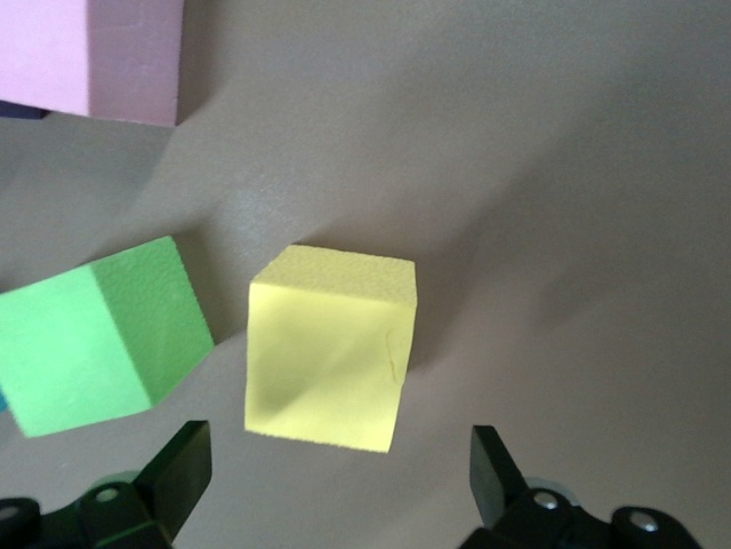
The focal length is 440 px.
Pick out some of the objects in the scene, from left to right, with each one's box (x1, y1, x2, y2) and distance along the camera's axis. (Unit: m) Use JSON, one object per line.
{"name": "pink foam block", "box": [0, 0, 184, 126], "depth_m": 0.154}
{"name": "green foam block", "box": [0, 237, 214, 437], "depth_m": 0.166}
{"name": "yellow foam block", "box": [244, 245, 417, 452], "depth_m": 0.160}

